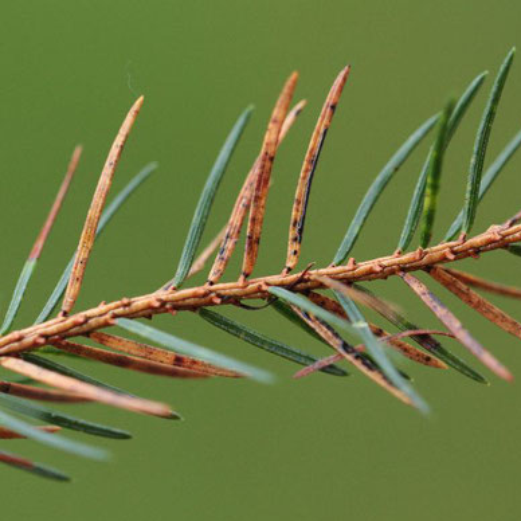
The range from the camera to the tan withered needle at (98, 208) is 8.2 centimetres.
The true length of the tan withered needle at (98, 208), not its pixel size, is 1.7 centimetres.
